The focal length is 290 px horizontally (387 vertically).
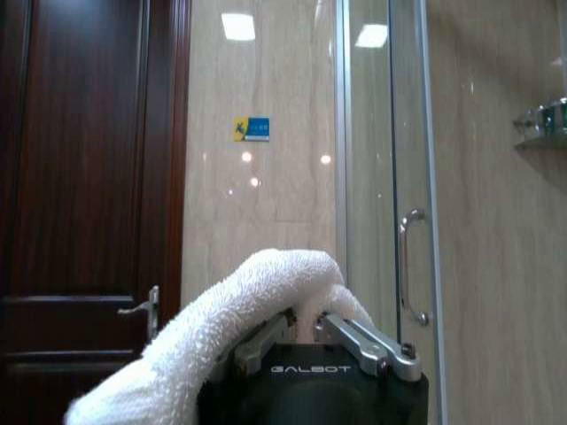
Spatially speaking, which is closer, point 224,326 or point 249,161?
point 224,326

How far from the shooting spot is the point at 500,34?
1.001 m

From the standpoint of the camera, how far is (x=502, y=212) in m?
0.923

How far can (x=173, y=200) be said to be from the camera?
892 mm

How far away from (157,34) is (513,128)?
4.208 feet

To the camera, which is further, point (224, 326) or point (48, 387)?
point (48, 387)

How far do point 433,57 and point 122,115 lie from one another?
110.6 cm

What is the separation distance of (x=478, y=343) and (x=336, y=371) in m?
0.979

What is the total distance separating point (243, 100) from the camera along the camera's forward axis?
0.949 meters

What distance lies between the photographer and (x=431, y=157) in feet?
1.602

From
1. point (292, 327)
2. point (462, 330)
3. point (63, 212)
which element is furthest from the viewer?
point (63, 212)

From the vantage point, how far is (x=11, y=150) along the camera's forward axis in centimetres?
100.3

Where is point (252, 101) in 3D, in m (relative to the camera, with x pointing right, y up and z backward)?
(-0.110, 0.287, -0.950)

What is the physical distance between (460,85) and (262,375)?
1121mm

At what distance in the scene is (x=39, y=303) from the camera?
0.957m

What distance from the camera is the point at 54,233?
38.63 inches

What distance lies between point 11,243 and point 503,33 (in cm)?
178.9

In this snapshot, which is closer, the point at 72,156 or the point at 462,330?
the point at 462,330

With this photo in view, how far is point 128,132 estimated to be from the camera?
1022 millimetres

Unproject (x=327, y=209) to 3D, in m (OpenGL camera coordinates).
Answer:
(0.131, 0.018, -0.913)

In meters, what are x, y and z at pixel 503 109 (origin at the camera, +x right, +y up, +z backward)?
(0.743, 0.275, -0.971)

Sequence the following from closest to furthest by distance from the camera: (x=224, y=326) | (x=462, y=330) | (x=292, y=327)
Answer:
(x=224, y=326) → (x=292, y=327) → (x=462, y=330)

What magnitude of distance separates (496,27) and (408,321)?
3.190ft
